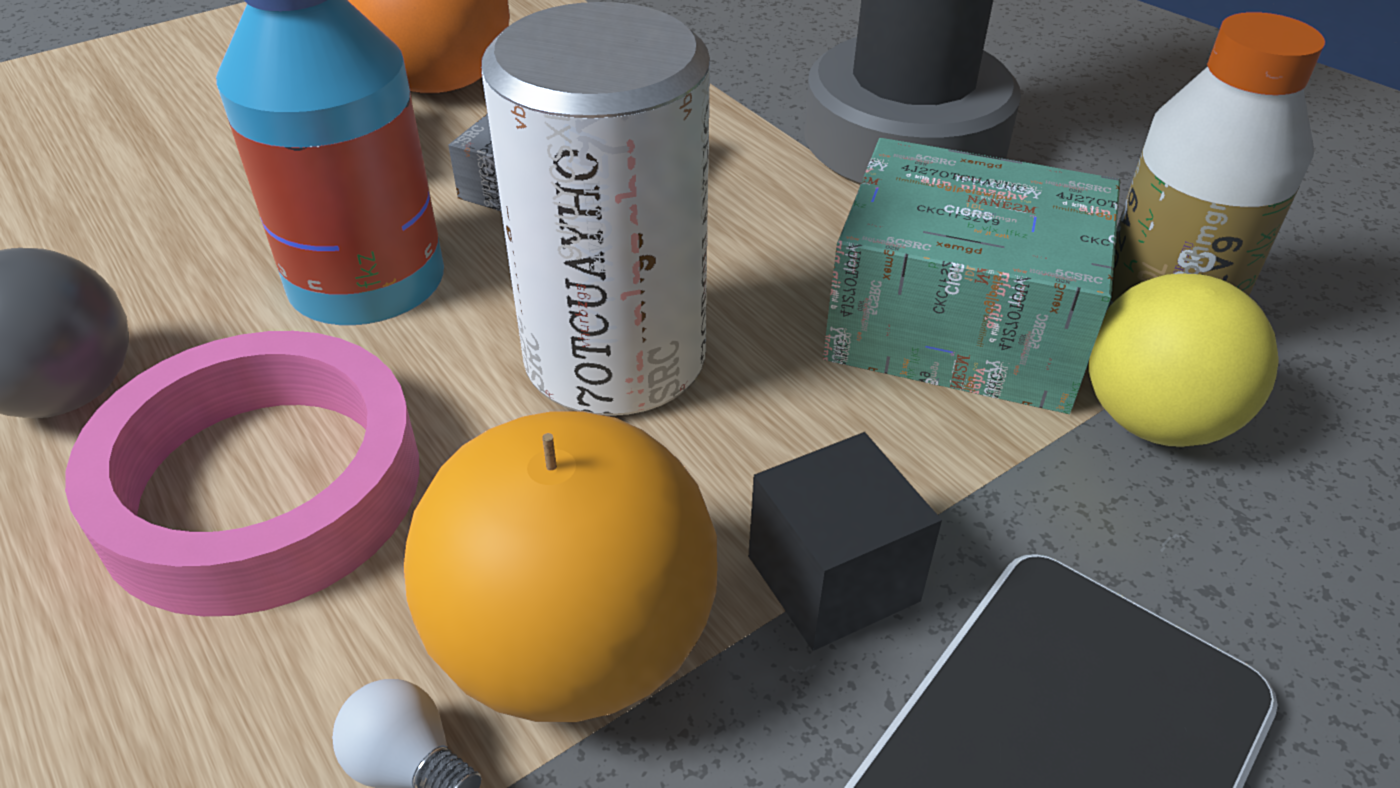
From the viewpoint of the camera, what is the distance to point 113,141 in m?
0.499

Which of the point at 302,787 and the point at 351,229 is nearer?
the point at 302,787

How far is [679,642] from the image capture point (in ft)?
0.849

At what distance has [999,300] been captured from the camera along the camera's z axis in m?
0.350

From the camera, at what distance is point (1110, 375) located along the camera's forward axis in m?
0.343

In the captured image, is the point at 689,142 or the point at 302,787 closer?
the point at 302,787

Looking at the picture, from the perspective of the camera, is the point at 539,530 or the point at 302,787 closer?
the point at 539,530

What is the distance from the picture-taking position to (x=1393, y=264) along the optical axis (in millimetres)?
439

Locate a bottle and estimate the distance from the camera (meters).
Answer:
(1222,159), 0.339 meters

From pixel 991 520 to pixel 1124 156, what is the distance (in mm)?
243

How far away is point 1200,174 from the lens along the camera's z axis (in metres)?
0.344

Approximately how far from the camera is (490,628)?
242 millimetres

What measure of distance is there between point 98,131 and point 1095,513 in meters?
0.472

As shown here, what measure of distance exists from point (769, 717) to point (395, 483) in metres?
0.133

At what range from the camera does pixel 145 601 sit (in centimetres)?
31.3

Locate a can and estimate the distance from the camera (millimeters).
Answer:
(604,199), 305 millimeters

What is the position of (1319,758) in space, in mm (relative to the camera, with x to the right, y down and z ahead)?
(163, 96, 282)

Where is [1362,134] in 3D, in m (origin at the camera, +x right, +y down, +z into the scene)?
(0.319, -0.125, 0.514)

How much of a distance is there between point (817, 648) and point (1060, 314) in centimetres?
13.6
